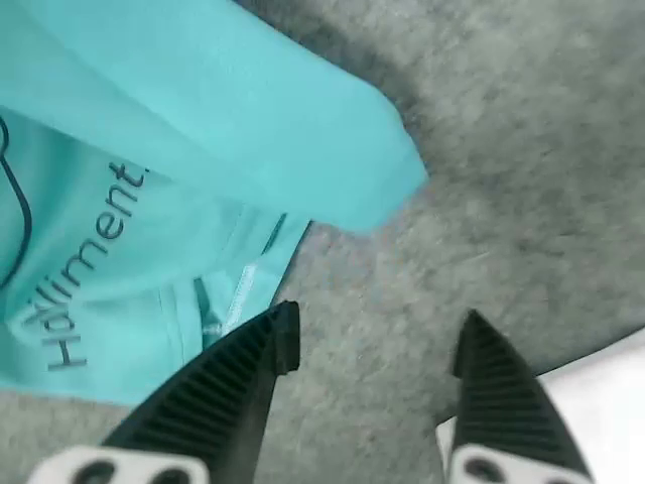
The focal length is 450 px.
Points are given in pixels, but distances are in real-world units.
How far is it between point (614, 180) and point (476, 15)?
10.1 cm

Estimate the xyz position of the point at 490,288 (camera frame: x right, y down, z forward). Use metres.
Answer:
(0.080, 0.023, 0.231)

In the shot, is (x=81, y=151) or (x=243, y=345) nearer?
(x=243, y=345)

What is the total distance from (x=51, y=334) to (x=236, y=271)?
0.324ft

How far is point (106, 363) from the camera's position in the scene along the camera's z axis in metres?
0.236

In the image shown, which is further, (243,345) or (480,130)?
(480,130)

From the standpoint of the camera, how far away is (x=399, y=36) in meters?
0.191

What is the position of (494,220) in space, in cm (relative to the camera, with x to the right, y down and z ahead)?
(7.8, -1.1, 21.9)

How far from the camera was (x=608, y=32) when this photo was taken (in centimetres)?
19.3

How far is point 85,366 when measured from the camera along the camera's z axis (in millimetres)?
236

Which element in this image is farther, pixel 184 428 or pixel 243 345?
pixel 243 345

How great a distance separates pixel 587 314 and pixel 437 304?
79 millimetres

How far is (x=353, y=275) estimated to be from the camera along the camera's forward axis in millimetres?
226

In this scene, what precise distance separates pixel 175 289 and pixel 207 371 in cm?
13.4

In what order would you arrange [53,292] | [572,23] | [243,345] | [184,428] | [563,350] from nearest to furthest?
[184,428], [243,345], [572,23], [53,292], [563,350]

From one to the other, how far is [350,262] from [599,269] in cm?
12.5

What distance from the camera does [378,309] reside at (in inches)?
9.17

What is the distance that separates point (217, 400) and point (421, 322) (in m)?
0.159

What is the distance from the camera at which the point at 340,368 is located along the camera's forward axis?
0.243 m

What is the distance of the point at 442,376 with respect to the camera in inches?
9.74

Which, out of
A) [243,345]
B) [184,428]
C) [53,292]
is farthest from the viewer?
[53,292]

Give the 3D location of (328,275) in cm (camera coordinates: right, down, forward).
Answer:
(-0.2, 1.7, 22.6)

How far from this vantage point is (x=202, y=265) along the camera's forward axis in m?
0.221
